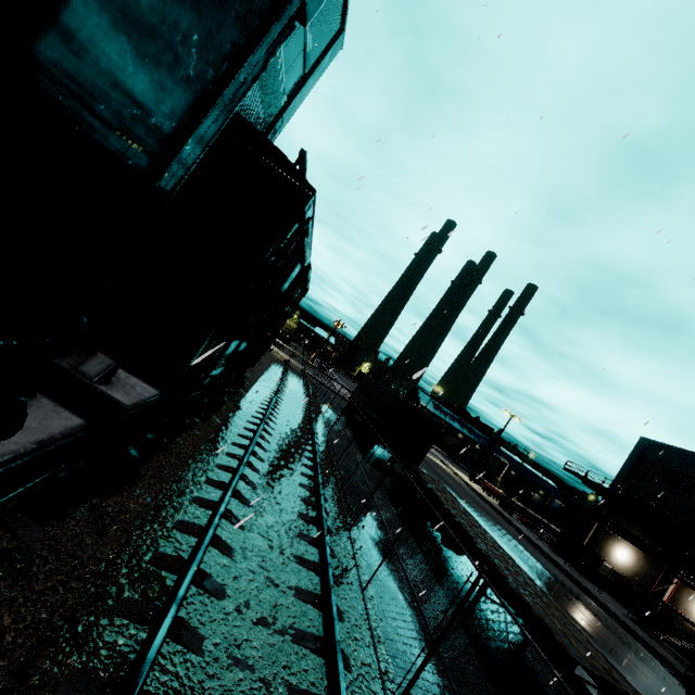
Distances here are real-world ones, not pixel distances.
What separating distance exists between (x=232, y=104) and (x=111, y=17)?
0.89 metres

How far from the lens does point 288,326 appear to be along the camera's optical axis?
66.4 meters

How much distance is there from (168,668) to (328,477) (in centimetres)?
786

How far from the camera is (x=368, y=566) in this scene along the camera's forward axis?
7.55 metres

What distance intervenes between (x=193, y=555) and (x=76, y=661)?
163 cm

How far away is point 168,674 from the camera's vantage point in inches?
123

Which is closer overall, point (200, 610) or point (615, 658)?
point (200, 610)

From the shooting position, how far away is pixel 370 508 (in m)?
11.6

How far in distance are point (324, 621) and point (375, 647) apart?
1.02 metres

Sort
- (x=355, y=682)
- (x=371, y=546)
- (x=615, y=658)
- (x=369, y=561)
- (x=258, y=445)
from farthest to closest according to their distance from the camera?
(x=615, y=658)
(x=258, y=445)
(x=371, y=546)
(x=369, y=561)
(x=355, y=682)

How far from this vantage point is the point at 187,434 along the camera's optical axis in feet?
25.1

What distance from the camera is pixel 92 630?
313cm

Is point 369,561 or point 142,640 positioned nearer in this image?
point 142,640

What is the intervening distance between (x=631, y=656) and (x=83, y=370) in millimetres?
23334

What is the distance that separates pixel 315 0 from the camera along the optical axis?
1922mm

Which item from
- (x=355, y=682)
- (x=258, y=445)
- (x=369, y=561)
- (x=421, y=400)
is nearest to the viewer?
(x=355, y=682)

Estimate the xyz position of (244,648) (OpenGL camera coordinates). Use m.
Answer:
(-1.13, -3.33, -3.84)

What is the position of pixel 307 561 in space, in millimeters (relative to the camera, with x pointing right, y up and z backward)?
(-684, -3701, -5996)

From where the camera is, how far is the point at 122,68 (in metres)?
1.24

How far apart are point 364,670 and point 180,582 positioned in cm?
275

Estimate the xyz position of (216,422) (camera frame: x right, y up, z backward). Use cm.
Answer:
(-357, -206, -947)

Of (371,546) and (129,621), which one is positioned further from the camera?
(371,546)

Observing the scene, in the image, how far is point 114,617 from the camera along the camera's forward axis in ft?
10.9
